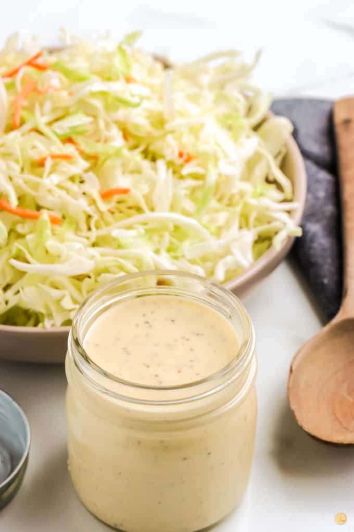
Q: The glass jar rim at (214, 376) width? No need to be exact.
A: 8 centimetres
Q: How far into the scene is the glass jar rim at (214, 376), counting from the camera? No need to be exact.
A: 47 centimetres
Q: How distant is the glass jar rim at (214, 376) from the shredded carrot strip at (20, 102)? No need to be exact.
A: 23 centimetres
